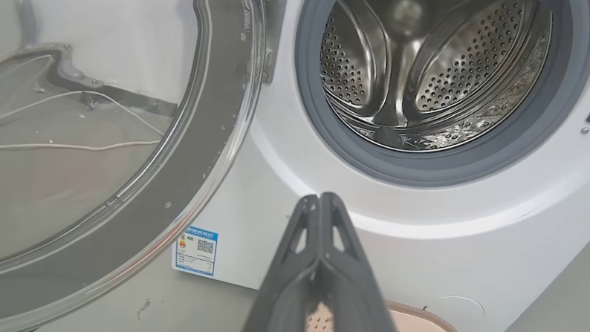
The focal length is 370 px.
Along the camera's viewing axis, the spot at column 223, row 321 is 0.636 m out.
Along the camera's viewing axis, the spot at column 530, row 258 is 0.522 m out.
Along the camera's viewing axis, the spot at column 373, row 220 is 0.548 m out.
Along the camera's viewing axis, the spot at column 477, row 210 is 0.512 m out.
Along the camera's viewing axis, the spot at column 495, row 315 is 0.601 m out.
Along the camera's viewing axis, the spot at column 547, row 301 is 0.799 m out.
